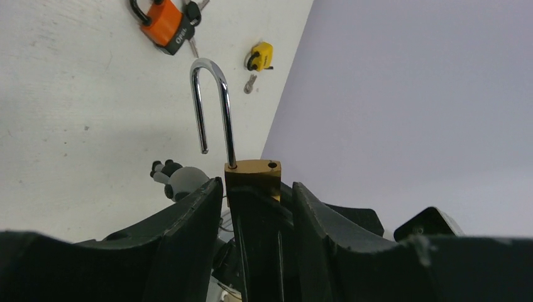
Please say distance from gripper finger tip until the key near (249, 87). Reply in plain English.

Measured at the fingertips, my distance to the key near (249, 87) is 44.0 cm.

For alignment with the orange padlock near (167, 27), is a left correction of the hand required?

Yes

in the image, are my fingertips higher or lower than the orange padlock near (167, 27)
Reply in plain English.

In the image, the fingertips appear lower than the orange padlock near (167, 27).

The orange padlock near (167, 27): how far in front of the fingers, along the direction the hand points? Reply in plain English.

Along the gripper's pointing direction, the orange padlock near (167, 27) lies ahead of the fingertips by 20.1 cm.

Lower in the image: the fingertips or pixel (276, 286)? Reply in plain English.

In the image, pixel (276, 286) appears lower than the fingertips.

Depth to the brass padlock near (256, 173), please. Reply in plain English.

The camera sees the brass padlock near (256, 173) at a depth of 13.8 cm.

